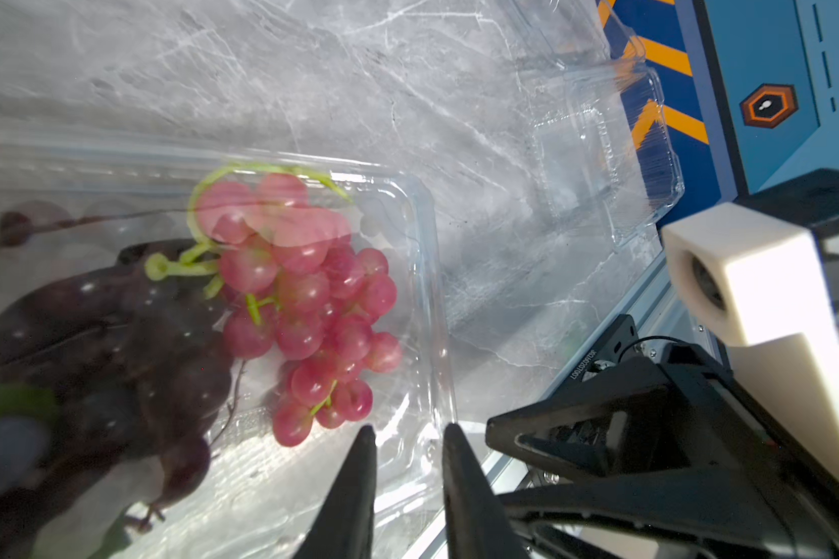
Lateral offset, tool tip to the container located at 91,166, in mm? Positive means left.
134
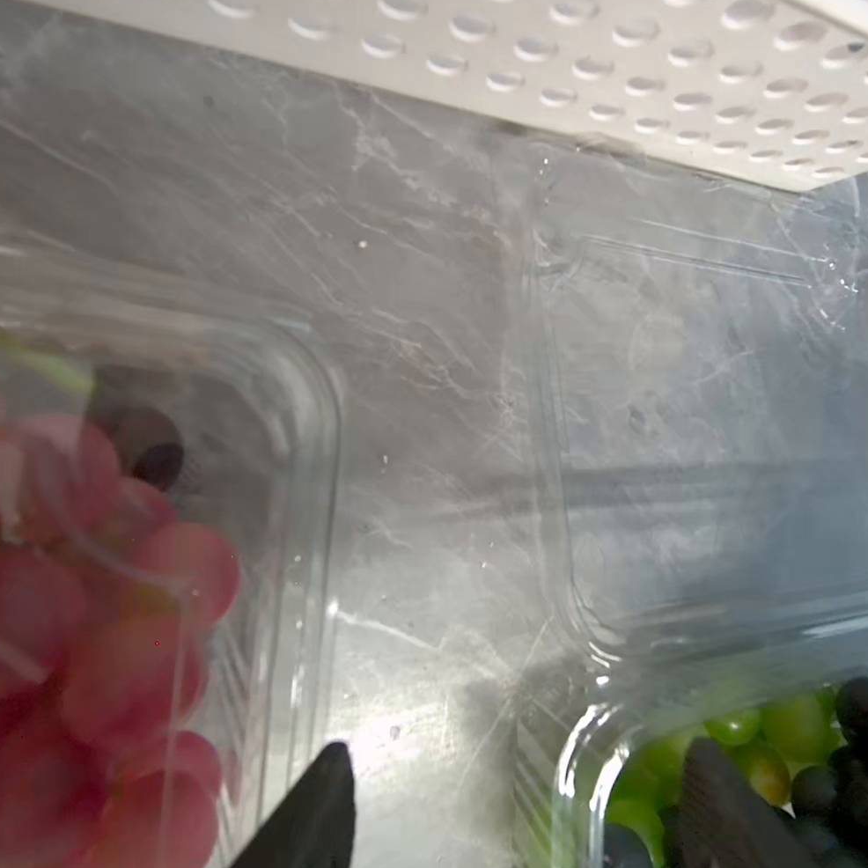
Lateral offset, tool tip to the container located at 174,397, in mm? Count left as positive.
78
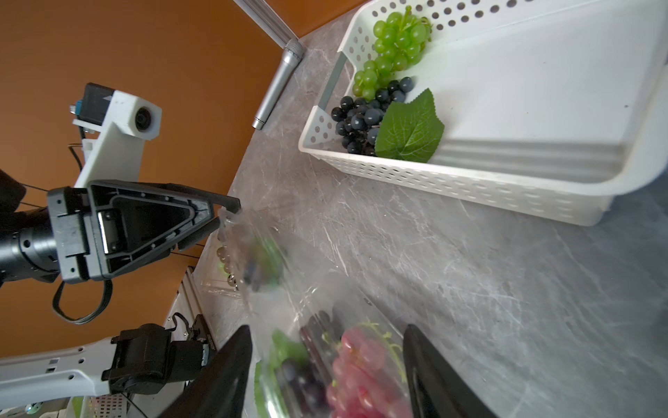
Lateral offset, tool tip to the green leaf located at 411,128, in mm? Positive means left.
-83
